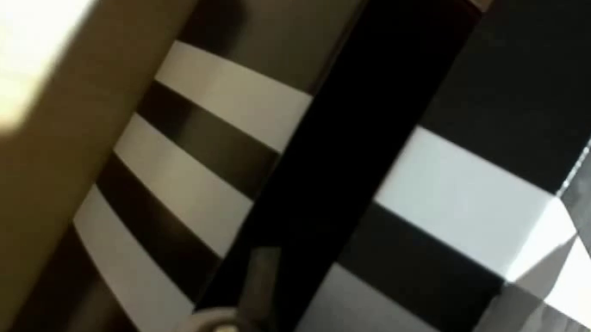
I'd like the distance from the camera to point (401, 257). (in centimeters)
15.0cm.
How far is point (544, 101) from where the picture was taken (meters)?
0.143m.
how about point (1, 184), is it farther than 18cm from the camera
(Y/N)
Y.
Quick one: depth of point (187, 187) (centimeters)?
23.1cm.
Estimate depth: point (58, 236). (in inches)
12.1in.
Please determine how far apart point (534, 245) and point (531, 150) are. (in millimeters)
22mm.
